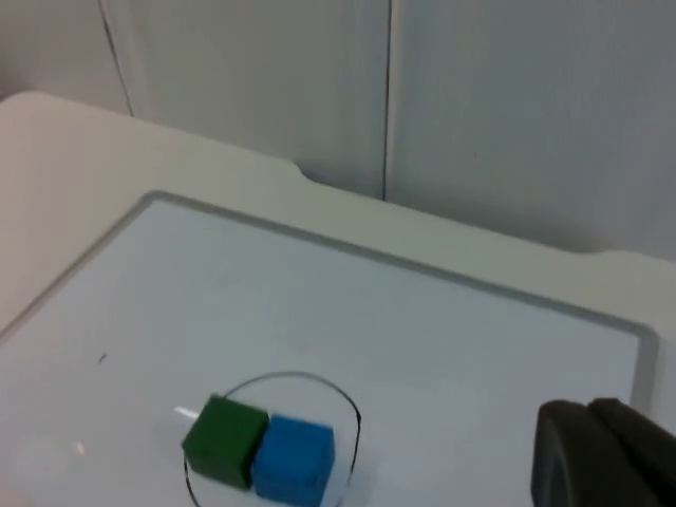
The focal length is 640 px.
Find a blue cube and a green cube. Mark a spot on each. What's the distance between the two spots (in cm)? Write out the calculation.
Blue cube: at (292, 465), depth ≈ 46.9 cm
Green cube: at (222, 443), depth ≈ 48.8 cm
Difference across the image ≈ 5.5 cm
Depth difference = 48.8 - 46.9 = 1.9 cm
Straight-line distance = √(difference across the image² + depth difference²) = √(5.5² + 1.9²) = 5.8 cm
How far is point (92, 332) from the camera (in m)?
0.636
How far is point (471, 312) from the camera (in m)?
0.628
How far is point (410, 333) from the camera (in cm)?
61.3
